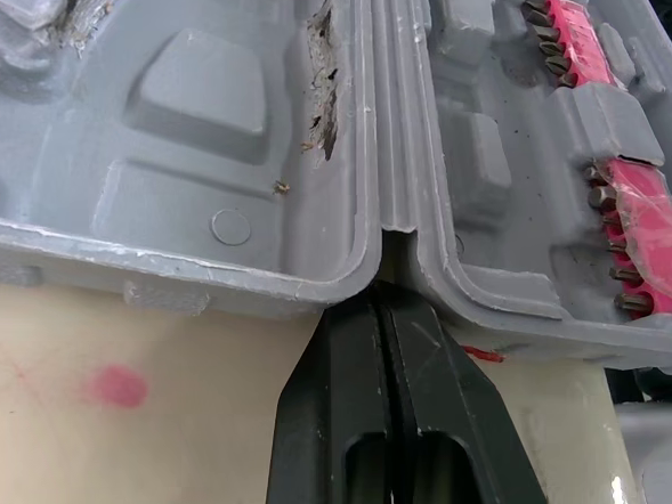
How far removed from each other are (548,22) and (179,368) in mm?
161

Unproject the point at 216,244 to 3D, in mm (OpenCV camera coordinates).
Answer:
(-25, -2, 93)

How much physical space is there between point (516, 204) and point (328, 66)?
6.2cm

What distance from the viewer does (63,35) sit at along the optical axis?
8.8 cm

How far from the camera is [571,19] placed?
15.5 cm

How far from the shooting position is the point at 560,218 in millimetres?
121

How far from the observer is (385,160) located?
8.8 centimetres

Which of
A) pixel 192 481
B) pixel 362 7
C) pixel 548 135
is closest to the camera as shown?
pixel 192 481

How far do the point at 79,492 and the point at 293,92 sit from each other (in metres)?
0.097

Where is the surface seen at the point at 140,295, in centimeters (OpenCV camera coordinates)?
(-3.2, 0.7, 7.4)

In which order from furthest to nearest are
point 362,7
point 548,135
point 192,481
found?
point 548,135
point 362,7
point 192,481

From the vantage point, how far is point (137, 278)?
0.068 metres

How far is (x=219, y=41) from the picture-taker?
0.107 metres

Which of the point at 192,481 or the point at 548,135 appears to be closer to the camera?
the point at 192,481

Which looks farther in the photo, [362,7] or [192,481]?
[362,7]

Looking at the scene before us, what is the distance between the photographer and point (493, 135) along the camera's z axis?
118 mm

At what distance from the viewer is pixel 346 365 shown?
6.6cm

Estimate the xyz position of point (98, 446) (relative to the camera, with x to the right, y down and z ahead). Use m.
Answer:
(-0.042, 0.035, 0.080)

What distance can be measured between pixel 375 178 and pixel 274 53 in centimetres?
5.8

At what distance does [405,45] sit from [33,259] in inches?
3.42

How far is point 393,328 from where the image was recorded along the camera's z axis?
7.5 centimetres
